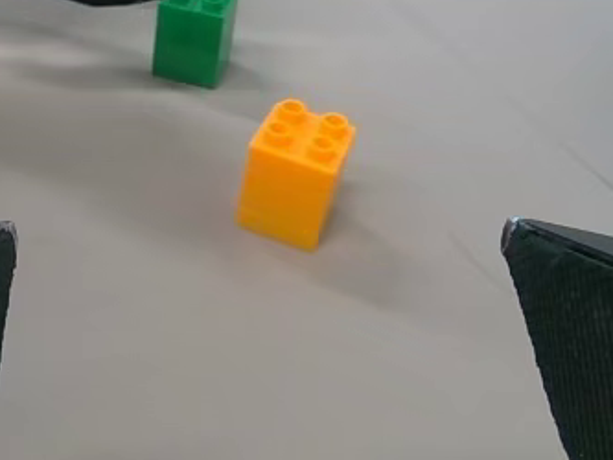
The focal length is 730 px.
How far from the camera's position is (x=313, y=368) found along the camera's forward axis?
0.720 ft

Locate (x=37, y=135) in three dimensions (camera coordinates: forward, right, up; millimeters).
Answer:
(270, -104, 36)

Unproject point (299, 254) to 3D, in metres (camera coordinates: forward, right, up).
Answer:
(0.254, -0.003, -0.008)

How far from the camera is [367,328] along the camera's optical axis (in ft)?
0.774

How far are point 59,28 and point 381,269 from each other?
0.632 feet

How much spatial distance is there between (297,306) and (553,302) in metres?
0.145

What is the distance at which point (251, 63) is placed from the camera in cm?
33.9

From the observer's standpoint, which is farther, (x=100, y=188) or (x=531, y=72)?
(x=531, y=72)

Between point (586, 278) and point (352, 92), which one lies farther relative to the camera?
point (352, 92)

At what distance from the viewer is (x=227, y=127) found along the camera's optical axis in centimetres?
29.8

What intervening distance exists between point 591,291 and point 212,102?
24.1 cm

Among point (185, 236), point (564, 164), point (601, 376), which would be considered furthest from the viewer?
point (564, 164)

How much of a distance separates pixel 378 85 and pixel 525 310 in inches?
10.00

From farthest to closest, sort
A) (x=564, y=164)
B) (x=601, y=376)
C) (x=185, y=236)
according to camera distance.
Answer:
1. (x=564, y=164)
2. (x=185, y=236)
3. (x=601, y=376)

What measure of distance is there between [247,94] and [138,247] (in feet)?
0.355

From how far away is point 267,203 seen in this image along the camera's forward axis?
0.246m

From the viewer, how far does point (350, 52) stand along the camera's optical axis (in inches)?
14.39

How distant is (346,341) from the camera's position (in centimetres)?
23.0

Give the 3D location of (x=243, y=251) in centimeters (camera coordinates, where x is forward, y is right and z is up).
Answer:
(24.9, -2.2, -0.7)

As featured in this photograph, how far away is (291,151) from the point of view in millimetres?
234

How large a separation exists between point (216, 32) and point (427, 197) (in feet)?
0.356

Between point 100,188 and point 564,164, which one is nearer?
point 100,188

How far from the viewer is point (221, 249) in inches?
9.76
